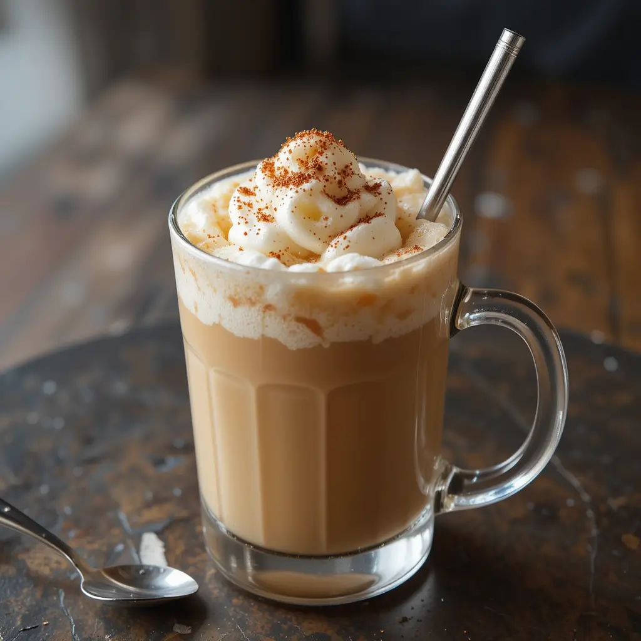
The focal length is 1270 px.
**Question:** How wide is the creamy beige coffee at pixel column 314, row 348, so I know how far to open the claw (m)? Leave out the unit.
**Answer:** 0.076

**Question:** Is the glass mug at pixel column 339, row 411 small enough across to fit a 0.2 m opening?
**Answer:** Yes.

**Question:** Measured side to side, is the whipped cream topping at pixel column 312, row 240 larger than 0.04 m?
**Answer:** Yes.

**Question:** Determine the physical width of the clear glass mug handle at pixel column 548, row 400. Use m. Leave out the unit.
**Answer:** 0.042

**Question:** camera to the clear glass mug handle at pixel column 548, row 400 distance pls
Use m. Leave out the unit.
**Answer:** 0.391

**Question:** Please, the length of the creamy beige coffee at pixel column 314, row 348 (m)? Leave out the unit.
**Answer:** 0.122

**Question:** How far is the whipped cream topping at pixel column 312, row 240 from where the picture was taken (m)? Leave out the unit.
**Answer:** 0.363

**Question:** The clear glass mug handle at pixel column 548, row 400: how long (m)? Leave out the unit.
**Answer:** 0.063

